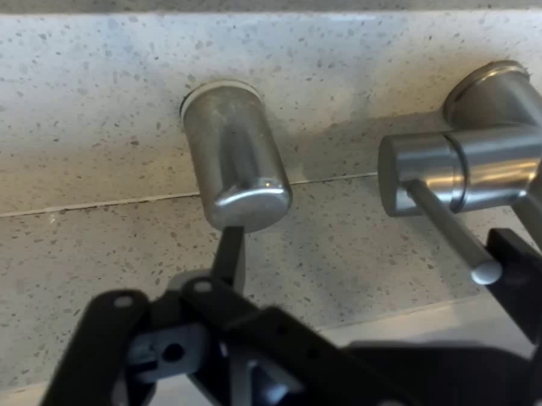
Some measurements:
(1) What's the range from the camera to the metal cylinder @ (243,185)? Answer in centimeters. Leave out the unit.
Solution: 19.7
(2) Grasp planning: width of the metal cylinder @ (243,185)? Answer in centimeters. Leave out the unit.
Solution: 4.1
(3) real length of the metal cylinder @ (243,185)? Answer in centimeters. Leave out the unit.
Solution: 7.8
